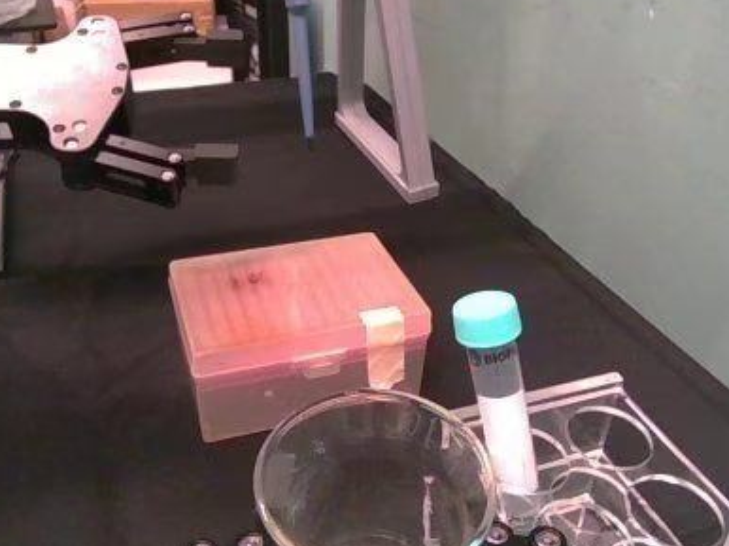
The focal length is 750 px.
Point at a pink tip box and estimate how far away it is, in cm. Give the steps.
Pixel: (291, 324)
Edges: (186, 353), (424, 301)
Apparent span = √((424 − 186)² + (353 − 301)²) = 244 px
Real span ≈ 11.8 cm
Depth = focal length × real span / apparent span = 750 × 11.8 / 244 = 36.3 cm
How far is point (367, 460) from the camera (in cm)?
15.5
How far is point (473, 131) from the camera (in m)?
1.119
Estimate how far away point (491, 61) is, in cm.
104.2
